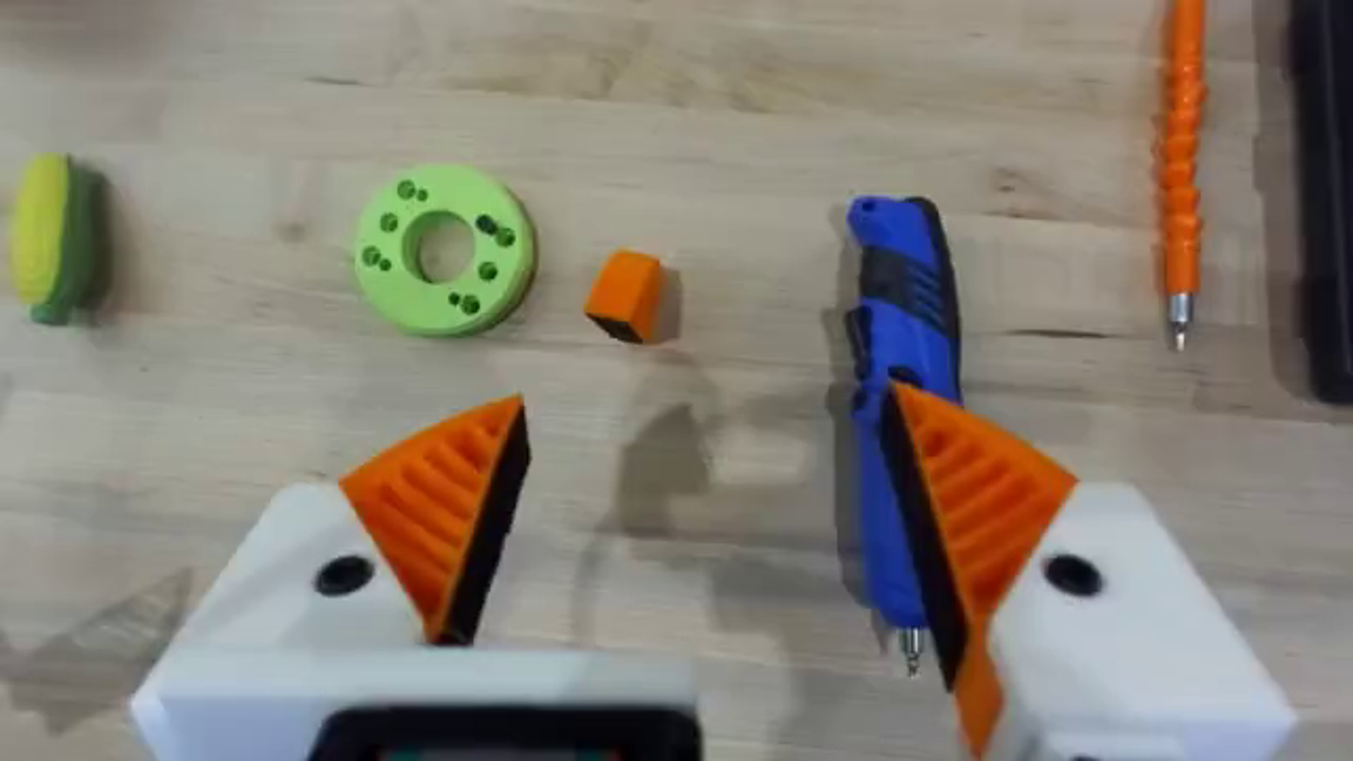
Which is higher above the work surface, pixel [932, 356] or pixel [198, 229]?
It's pixel [932, 356].
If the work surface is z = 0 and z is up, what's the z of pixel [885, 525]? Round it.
It's 4 cm up.
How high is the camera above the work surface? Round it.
It's 40 cm up.
